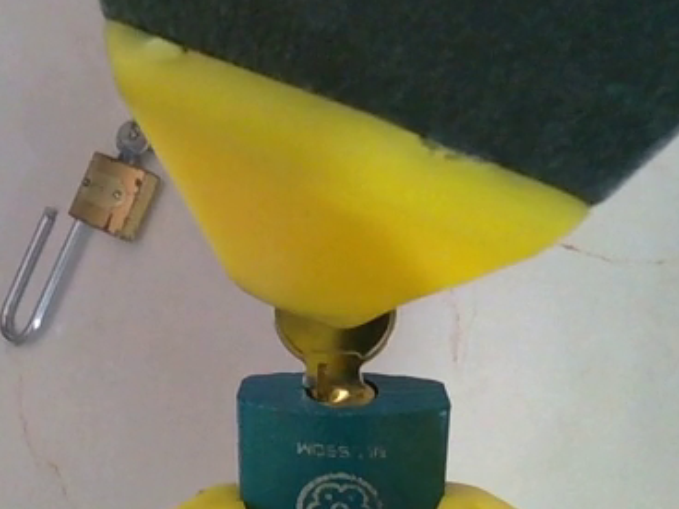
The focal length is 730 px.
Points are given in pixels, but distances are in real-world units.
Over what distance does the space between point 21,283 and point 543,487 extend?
8.09 inches

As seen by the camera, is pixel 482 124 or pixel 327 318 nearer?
pixel 482 124

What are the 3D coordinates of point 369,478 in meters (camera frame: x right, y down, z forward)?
(0.003, 0.025, 0.080)

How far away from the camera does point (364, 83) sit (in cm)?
4.7

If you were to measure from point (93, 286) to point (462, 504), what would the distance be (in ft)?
0.684

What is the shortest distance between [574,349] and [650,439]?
29 millimetres

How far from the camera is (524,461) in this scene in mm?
190

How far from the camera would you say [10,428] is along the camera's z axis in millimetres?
266

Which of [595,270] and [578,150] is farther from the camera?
[595,270]

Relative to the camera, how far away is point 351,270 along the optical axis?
6.2 centimetres

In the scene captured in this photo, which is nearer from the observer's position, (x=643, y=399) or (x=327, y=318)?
(x=327, y=318)

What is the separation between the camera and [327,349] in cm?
8.6

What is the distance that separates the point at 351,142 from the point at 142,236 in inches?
8.78

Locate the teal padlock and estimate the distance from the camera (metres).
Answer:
(342, 482), 0.080 metres

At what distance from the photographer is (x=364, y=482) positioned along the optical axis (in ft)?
0.262

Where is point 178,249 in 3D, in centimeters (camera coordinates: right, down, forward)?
(-5.6, -0.2, 25.3)

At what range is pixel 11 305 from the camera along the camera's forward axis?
27.9cm

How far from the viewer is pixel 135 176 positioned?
25.3cm
